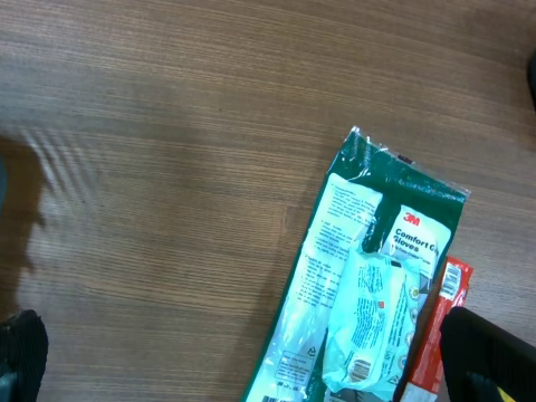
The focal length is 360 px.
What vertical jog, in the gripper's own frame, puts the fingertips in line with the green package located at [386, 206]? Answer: 7.4 cm down.
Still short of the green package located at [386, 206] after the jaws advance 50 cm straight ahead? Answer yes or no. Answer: No.
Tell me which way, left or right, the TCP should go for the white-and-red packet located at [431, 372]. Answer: Right.
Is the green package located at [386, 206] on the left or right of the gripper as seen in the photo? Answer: Right.
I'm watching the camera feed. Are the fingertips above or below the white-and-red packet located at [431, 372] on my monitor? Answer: Above.
